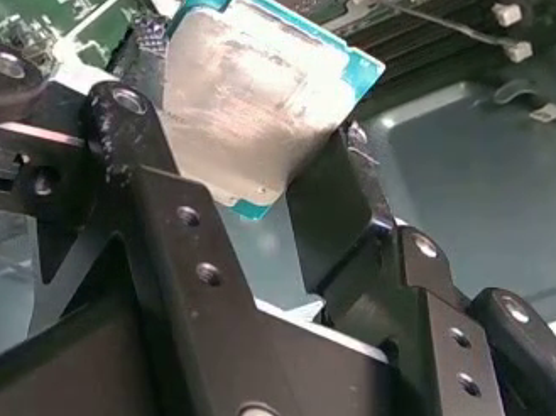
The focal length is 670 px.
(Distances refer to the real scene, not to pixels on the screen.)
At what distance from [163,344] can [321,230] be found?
0.249 ft

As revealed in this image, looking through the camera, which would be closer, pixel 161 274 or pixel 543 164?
pixel 161 274

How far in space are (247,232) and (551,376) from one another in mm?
220

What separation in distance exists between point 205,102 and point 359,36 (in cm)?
18.5

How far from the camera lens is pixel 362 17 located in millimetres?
304

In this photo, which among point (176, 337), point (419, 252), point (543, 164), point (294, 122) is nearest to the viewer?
point (176, 337)

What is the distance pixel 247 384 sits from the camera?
6.8 centimetres

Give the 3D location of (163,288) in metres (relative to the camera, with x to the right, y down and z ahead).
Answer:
(-0.013, 0.009, 0.075)

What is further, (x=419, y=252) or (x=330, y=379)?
(x=419, y=252)

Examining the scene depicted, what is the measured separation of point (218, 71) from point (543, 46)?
23.4cm

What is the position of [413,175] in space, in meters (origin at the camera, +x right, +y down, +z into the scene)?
(0.059, -0.015, 0.306)

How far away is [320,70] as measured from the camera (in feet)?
0.464

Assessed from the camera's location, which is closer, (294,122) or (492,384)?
(492,384)

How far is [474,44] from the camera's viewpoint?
31.7 centimetres

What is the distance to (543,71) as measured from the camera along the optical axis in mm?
315

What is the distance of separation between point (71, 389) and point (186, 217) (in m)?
0.030

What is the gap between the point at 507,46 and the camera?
306mm

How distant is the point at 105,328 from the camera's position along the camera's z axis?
0.073m

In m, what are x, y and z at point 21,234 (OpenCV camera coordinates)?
(-0.153, 0.016, 0.389)

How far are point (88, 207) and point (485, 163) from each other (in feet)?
0.725

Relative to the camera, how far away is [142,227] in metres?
0.082

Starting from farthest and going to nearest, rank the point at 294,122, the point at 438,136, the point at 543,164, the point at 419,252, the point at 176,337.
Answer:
1. the point at 438,136
2. the point at 543,164
3. the point at 294,122
4. the point at 419,252
5. the point at 176,337

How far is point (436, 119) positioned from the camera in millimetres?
329
